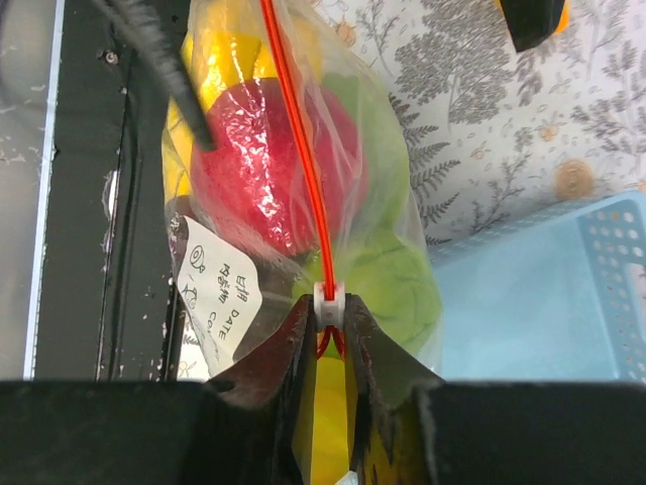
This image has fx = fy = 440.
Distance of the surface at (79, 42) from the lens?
Maybe 38.2 cm.

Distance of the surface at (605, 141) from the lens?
Maybe 39.8 cm.

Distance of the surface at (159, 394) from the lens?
Maybe 3.3 cm.

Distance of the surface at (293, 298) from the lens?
Maybe 16.1 cm.

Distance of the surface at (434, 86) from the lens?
Maybe 39.1 cm.

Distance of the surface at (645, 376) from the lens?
Maybe 38.6 cm.

